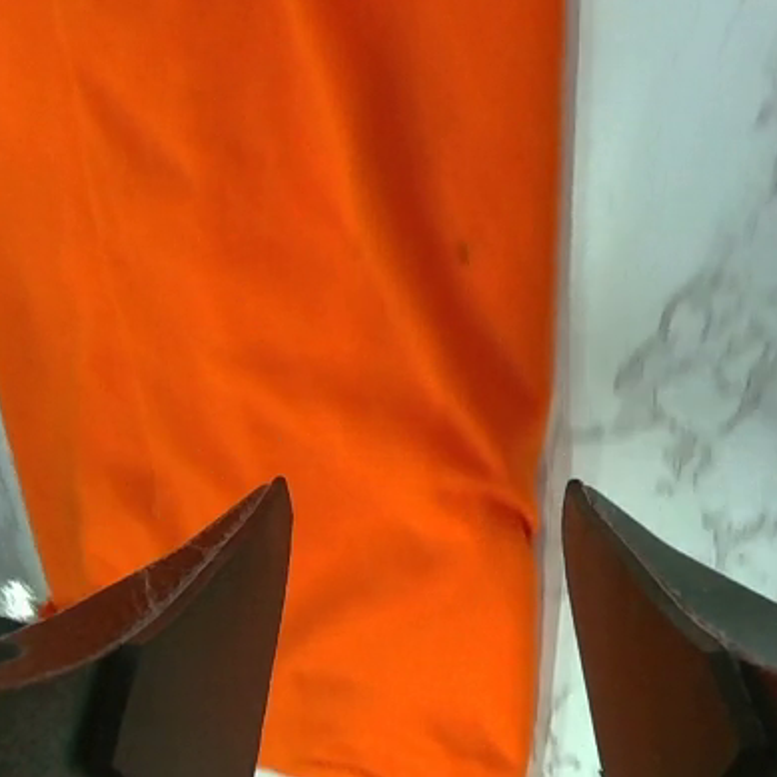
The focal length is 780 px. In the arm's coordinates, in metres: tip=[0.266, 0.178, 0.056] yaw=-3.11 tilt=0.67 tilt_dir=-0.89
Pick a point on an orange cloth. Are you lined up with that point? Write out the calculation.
Orange cloth: pixel (248, 148)
Going straight down, the gripper lands at: (500, 429)
Offset right in the image ≈ -0.063 m
Offset up in the image ≈ 0.063 m
Image right, in the arm's axes = (cos(yaw), sin(yaw)) = (cos(-3.11), sin(-3.11)) = (-1.000, -0.032)
Image up, in the arm's axes = (-sin(yaw), cos(yaw)) = (0.032, -1.000)
Move = offset right × image right + offset up × image up = -0.063 × (-1.000, -0.032) + 0.063 × (0.032, -1.000) = (0.065, -0.061) m
Goal = tip + move = (0.266, 0.178) + (0.065, -0.061) = (0.331, 0.117) m
Length of the move = √(0.065² + (-0.061)²) = 0.089 m
Lined up (within 0.02 m)? 0.089 ≥ 0.02, so no
